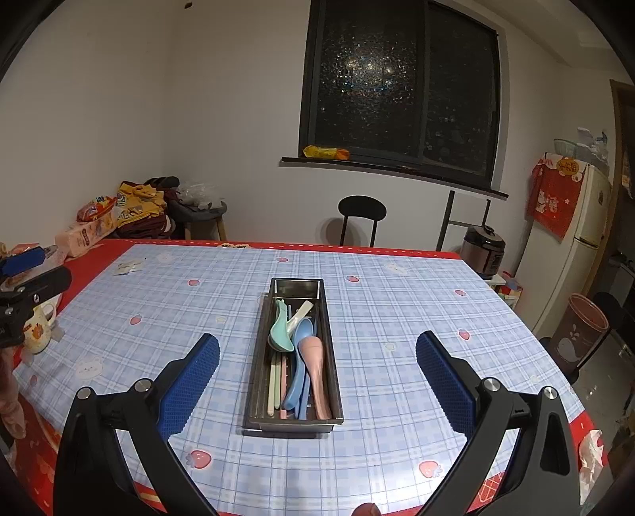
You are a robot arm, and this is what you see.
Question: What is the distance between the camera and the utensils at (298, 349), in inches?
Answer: 12.9 inches

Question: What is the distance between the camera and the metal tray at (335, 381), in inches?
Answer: 10.2 inches

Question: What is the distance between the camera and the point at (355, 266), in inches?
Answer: 23.7 inches

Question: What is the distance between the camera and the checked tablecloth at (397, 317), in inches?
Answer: 17.0 inches

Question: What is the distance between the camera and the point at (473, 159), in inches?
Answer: 54.1 inches

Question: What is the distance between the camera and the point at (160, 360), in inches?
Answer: 11.5 inches

